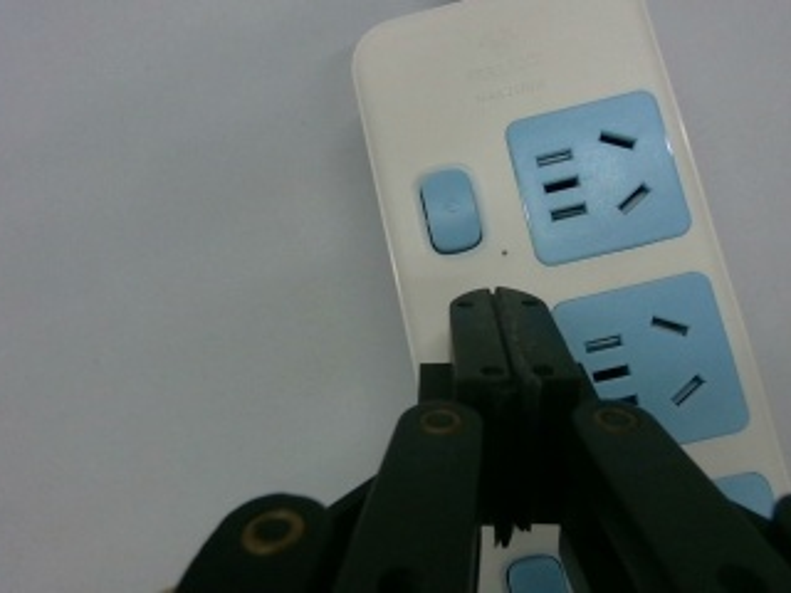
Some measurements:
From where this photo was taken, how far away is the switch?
It's 11.8 centimetres away.
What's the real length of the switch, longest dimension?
1.9 centimetres.
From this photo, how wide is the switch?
roughly 1.1 centimetres
